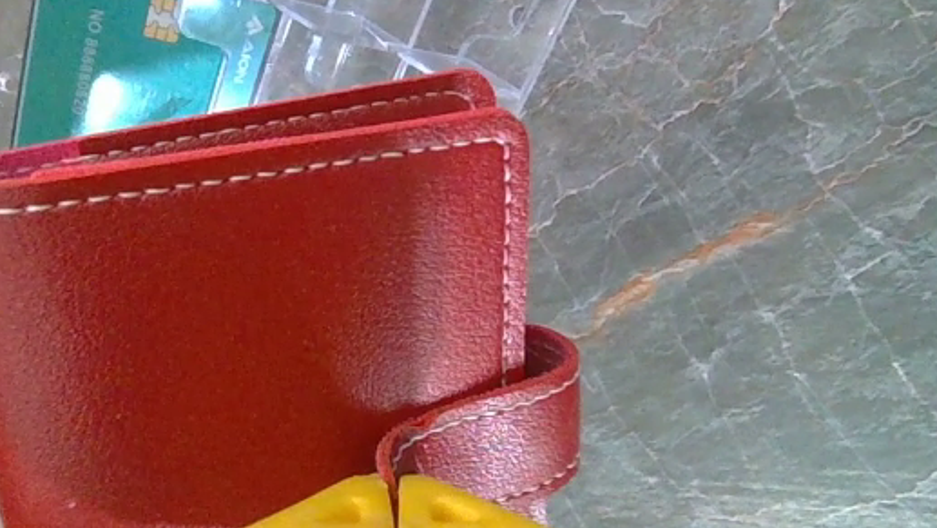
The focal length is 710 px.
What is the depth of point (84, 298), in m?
0.080
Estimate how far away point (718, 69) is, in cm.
16.5
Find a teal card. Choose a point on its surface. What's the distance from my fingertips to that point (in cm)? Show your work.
Where the fingertips would meet: at (405, 513), depth: about 9.3 cm
Teal card: at (111, 62), depth: about 17.2 cm
Forward = object depth - fingertip depth = 17.2 - 9.3 = 7.9 cm
Right of the fingertips: about -7.1 cm
Down from the fingertips: about -8.0 cm
Total distance = sqrt(forward^2 + right^2 + down^2) = sqrt(7.9^2 + (-7.1)^2 + (-8.0)^2) = 13.3 cm
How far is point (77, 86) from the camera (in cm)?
17.2
